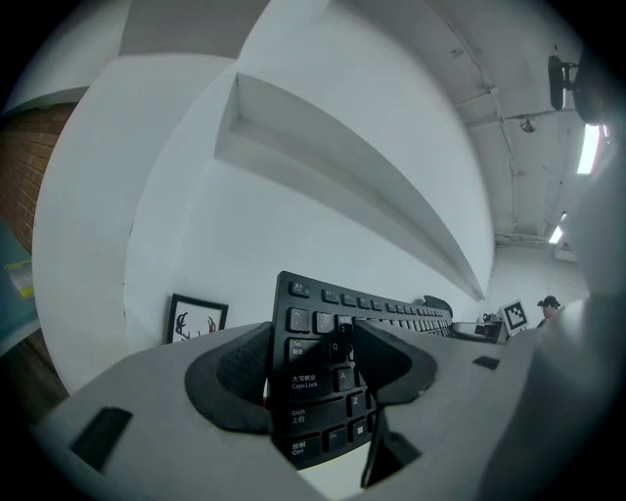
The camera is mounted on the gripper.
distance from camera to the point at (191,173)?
9.7 inches.

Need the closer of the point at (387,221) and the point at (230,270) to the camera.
The point at (230,270).

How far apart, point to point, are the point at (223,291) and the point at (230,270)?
2.5 inches.

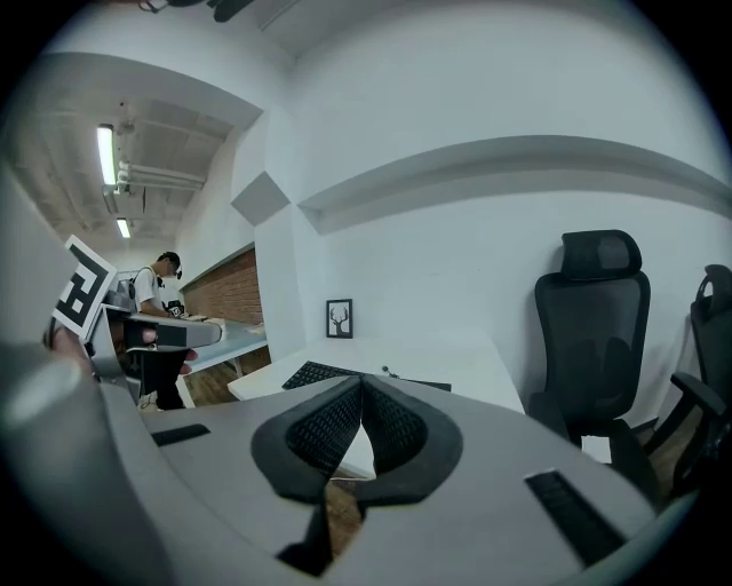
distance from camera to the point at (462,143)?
17.1 inches.

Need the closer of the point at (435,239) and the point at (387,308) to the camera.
The point at (435,239).

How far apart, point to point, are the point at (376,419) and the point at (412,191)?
31.8 inches.

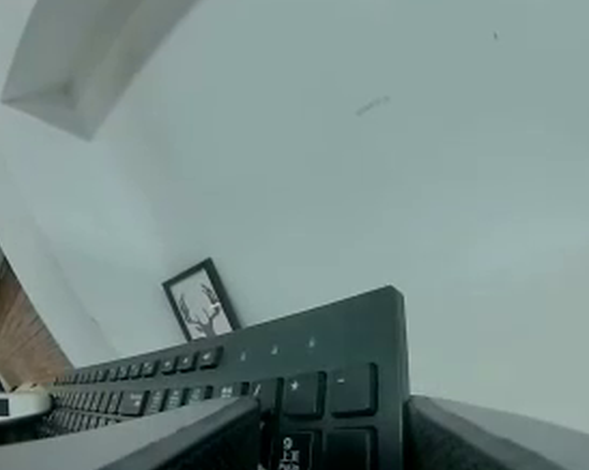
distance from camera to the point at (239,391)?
4.9 inches.

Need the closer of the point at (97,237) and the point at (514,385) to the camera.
The point at (514,385).

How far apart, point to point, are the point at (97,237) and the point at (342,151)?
20.9 inches.

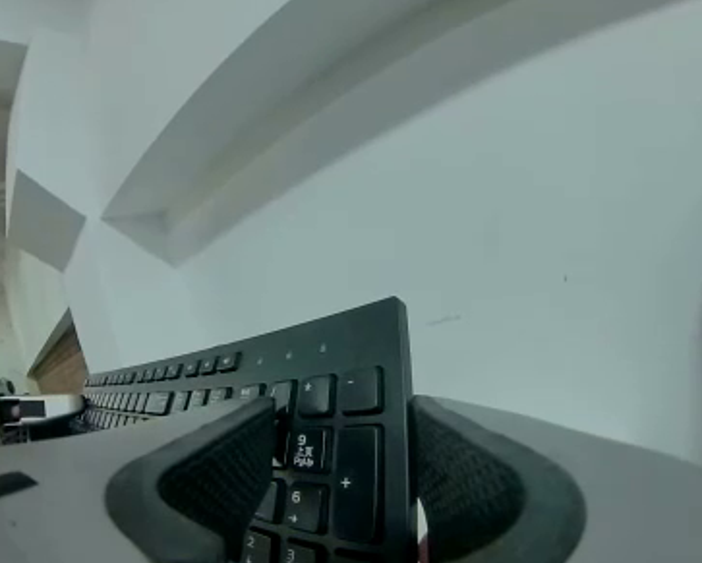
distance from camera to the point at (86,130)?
20.5 inches.

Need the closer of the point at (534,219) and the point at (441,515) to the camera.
The point at (441,515).

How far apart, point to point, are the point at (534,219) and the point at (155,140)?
23.5 inches.

